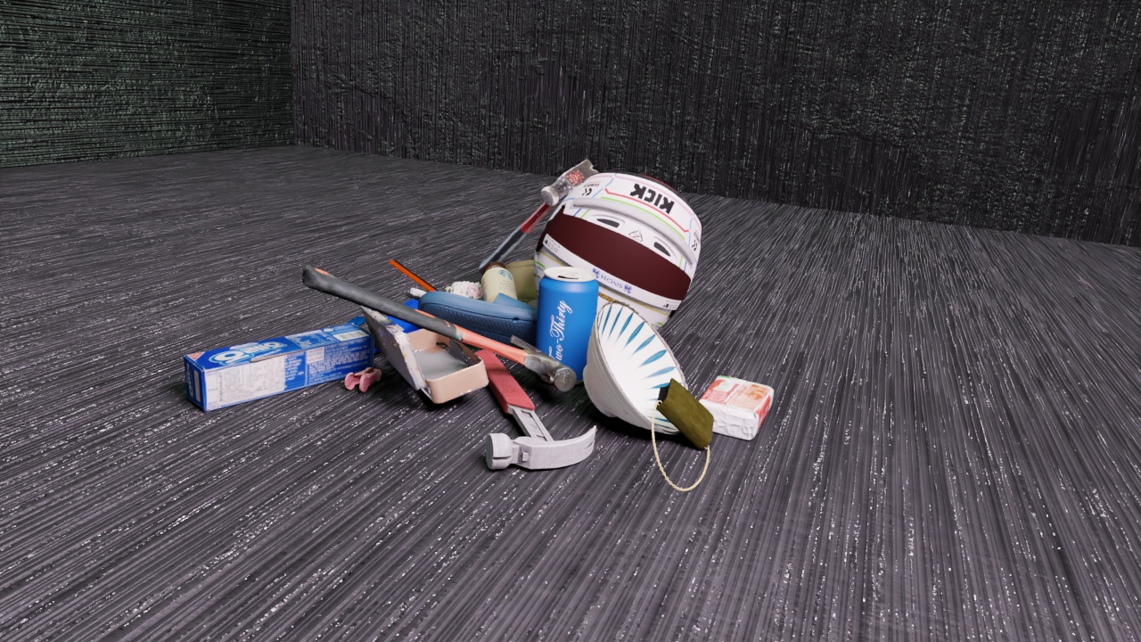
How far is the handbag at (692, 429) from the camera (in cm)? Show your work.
Endpoints: (682, 384), (676, 490)
True size ~ 11.5 cm
Size in pixels = sqrt((682 - 676)**2 + (490 - 384)**2) = 106 px
Focal length ~ 820 px
Distance = focal length * true size / size in pixels = 820 * 11.5 / 106 = 89.0 cm
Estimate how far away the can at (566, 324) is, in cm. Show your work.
Endpoints: (585, 269), (576, 382)
True size ~ 15.2 cm
Size in pixels = sqrt((585 - 576)**2 + (382 - 269)**2) = 113 px
Distance = focal length * true size / size in pixels = 820 * 15.2 / 113 = 110.3 cm
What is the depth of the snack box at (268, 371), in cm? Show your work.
Endpoints: (184, 385), (374, 345)
True size ~ 23.9 cm
Size in pixels = sqrt((374 - 184)**2 + (385 - 345)**2) = 194 px
Distance = focal length * true size / size in pixels = 820 * 23.9 / 194 = 101.0 cm
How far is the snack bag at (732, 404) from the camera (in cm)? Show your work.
Endpoints: (699, 399), (766, 415)
True size ~ 8.5 cm
Size in pixels = sqrt((766 - 699)**2 + (415 - 399)**2) = 69 px
Distance = focal length * true size / size in pixels = 820 * 8.5 / 69 = 101.0 cm
